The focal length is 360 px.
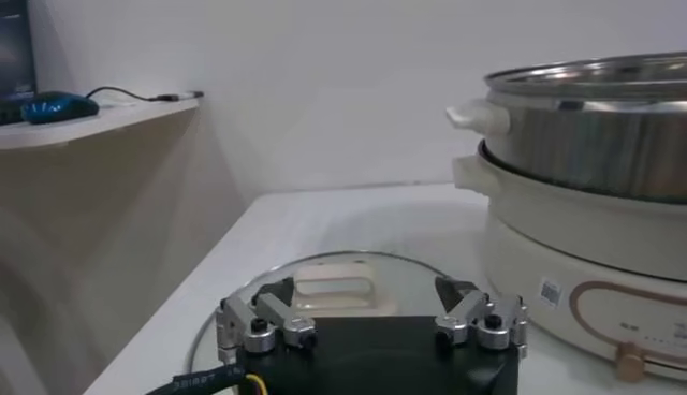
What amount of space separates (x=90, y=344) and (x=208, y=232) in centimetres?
54.3

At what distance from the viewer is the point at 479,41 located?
617 mm

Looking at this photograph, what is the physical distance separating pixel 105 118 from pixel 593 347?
59.3cm

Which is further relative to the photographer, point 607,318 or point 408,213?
point 408,213

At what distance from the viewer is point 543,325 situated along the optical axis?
0.306 metres

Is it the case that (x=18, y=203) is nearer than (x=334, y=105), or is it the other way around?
(x=334, y=105)

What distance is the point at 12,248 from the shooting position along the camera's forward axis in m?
0.877

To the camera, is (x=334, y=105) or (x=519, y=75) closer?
(x=519, y=75)

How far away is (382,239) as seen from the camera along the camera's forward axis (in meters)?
0.529

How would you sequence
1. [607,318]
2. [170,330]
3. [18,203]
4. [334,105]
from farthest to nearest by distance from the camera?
1. [18,203]
2. [334,105]
3. [170,330]
4. [607,318]

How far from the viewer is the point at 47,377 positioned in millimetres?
1057

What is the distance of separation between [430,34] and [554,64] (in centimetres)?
25.7

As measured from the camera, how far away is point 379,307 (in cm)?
33.0

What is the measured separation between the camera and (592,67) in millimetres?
420

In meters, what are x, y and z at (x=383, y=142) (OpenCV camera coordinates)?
(0.079, -0.121, 0.702)

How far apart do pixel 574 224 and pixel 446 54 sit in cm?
46.5

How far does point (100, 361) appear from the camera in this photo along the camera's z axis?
1008 mm

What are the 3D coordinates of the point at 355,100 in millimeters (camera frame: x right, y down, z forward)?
(23, -197, 677)

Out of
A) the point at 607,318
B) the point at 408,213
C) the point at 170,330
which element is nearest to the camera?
the point at 607,318

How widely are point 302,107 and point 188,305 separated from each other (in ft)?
1.377

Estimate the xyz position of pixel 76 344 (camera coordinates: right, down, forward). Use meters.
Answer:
(-0.753, 0.396, 0.989)

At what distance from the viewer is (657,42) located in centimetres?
57.8

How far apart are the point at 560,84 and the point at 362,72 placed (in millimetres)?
457
